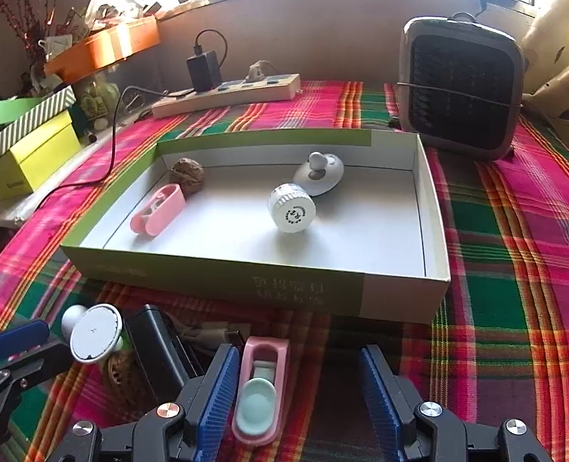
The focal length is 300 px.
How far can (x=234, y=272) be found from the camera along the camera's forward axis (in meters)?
0.138

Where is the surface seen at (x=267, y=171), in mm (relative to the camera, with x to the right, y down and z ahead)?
(-15, -52, 256)

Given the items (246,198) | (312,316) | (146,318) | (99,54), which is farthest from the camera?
(99,54)

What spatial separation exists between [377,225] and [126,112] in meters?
0.612

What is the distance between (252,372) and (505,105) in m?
0.274

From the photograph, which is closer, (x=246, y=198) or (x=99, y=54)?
(x=246, y=198)

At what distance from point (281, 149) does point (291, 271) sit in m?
0.149

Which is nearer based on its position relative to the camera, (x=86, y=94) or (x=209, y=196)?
(x=209, y=196)

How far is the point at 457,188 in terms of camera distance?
0.700ft

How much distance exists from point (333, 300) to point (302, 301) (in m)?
0.015

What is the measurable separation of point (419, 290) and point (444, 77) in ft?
0.672

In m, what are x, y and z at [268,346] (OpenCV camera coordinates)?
(-0.007, 0.047, 0.117)

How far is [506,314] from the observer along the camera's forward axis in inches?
5.01

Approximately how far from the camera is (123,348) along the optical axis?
12.0 centimetres

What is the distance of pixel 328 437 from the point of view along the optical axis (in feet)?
0.333

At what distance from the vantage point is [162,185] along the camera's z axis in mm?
272

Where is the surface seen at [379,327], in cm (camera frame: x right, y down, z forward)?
(4.7, 4.6, 13.7)

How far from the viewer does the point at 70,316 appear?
0.458 feet

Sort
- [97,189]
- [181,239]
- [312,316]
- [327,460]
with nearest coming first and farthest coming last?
[327,460], [312,316], [181,239], [97,189]

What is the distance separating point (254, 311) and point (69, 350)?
0.373ft

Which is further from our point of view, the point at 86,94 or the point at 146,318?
the point at 86,94

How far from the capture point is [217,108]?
1.458ft

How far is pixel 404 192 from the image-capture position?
21.1cm
